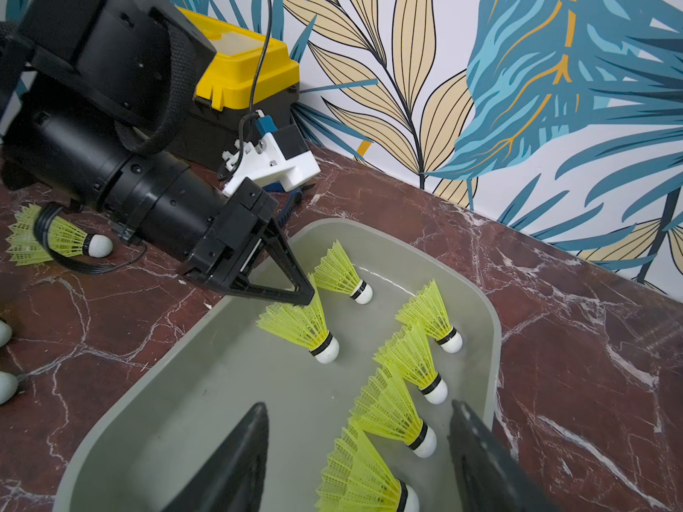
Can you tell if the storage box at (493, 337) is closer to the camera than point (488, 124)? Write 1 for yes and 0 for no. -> 1
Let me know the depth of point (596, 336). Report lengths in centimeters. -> roughly 39.1 centimeters
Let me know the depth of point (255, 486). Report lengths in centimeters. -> roughly 8.6 centimeters
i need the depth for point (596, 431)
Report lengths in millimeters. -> roughly 306 millimeters
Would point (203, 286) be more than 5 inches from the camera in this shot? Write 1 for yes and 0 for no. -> 1
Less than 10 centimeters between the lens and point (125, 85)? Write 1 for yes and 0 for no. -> 0
